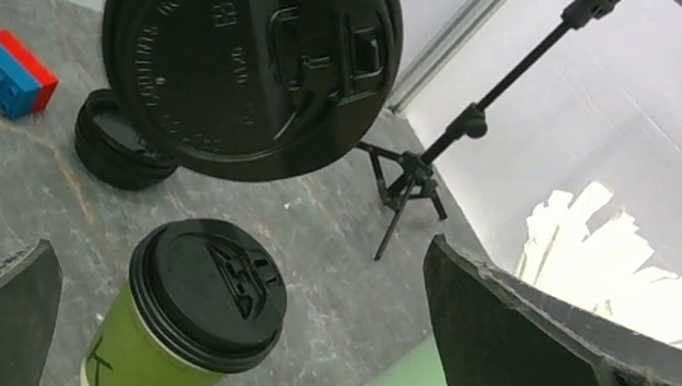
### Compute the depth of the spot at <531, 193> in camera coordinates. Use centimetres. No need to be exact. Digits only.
86

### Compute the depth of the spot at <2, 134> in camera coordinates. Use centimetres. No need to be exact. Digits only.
46

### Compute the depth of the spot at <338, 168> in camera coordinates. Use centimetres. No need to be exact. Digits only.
75

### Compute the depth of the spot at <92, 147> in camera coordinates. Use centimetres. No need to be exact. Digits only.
48

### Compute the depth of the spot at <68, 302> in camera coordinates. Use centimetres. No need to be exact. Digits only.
40

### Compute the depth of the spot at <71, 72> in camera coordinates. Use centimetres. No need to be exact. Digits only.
56

